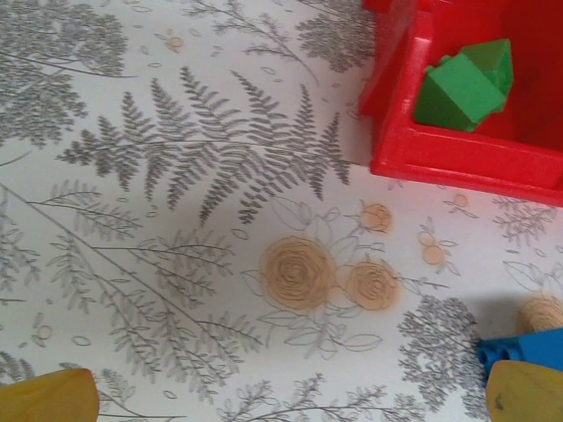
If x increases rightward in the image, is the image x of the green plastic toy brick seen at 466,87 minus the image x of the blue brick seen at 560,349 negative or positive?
negative

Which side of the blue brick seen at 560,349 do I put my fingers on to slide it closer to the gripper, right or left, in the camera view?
right

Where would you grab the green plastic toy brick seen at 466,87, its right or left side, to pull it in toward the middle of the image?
left

